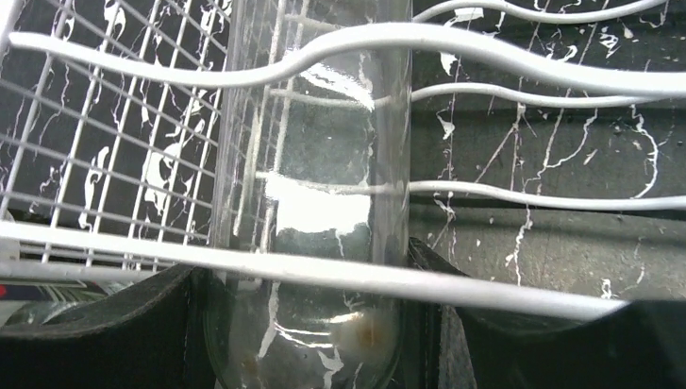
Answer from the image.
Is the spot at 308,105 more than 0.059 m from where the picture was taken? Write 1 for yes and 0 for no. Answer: 1
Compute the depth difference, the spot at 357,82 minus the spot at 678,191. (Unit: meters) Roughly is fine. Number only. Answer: -0.03
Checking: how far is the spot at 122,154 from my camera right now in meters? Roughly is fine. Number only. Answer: 0.25
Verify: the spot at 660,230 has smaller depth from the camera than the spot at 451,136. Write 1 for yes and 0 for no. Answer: 1
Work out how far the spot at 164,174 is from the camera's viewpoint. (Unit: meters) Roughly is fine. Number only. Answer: 0.23
